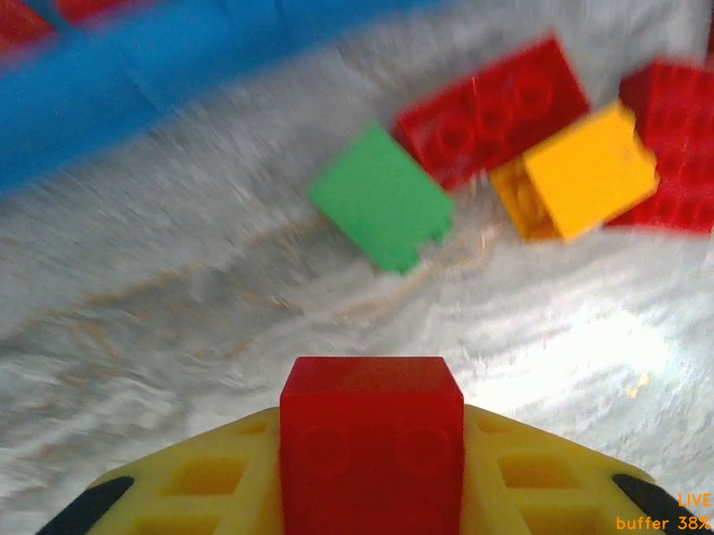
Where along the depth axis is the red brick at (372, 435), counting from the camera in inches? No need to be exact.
3 inches
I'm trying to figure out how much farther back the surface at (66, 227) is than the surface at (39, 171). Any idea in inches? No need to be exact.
1 inch
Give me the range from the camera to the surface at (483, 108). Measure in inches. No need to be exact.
6 inches
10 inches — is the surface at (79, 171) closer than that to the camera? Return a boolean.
True
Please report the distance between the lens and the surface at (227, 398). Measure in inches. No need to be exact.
7 inches
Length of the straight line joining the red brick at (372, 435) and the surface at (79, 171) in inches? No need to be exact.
6 inches
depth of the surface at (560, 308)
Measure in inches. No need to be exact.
7 inches
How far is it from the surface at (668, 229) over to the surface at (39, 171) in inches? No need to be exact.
9 inches
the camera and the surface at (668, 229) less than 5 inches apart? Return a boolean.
False
